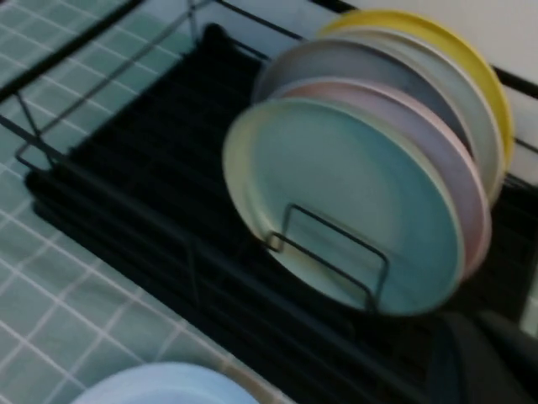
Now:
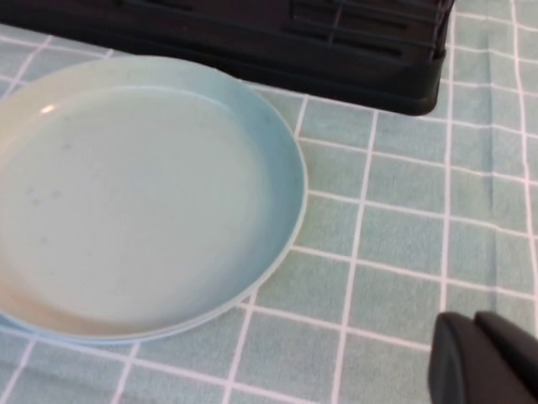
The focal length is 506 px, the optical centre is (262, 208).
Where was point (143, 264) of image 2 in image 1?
out of view
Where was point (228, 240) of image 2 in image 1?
out of view
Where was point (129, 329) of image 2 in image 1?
out of view
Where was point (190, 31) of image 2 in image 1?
[242, 320]
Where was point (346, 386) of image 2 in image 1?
out of view
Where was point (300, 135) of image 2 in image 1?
out of view
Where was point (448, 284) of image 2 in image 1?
out of view
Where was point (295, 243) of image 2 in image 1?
out of view
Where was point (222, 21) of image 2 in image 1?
[271, 320]
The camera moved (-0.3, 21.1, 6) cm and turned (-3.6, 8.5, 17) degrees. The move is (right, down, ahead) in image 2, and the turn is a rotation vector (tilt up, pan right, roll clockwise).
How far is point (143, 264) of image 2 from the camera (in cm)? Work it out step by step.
Match in image 1: out of view, so can't triangulate
Estimated depth ~ 27.6 cm
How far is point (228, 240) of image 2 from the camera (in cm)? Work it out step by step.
Match in image 1: out of view, so can't triangulate
Estimated depth ~ 28.7 cm
